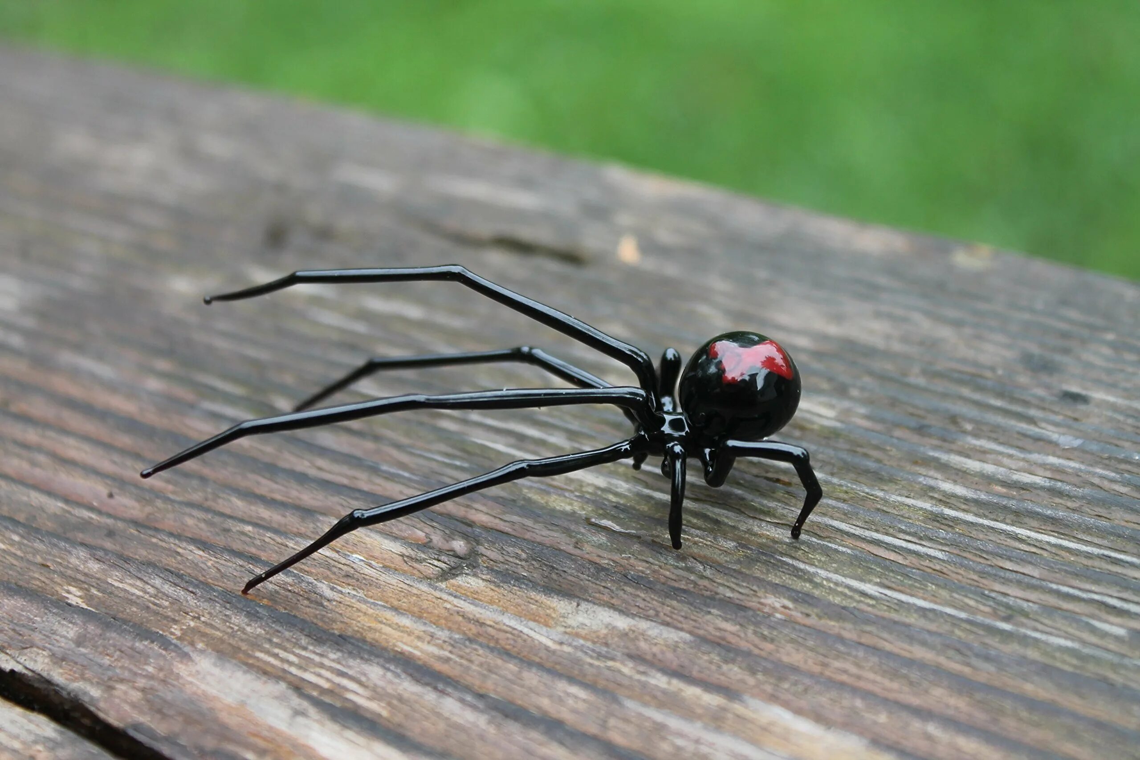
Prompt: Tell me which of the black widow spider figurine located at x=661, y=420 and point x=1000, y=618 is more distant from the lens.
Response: The black widow spider figurine located at x=661, y=420.

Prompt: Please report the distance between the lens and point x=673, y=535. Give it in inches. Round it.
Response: ~5 in.

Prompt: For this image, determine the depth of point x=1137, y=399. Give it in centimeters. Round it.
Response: ~15 cm.

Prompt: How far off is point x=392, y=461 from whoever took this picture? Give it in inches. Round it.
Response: ~6 in.

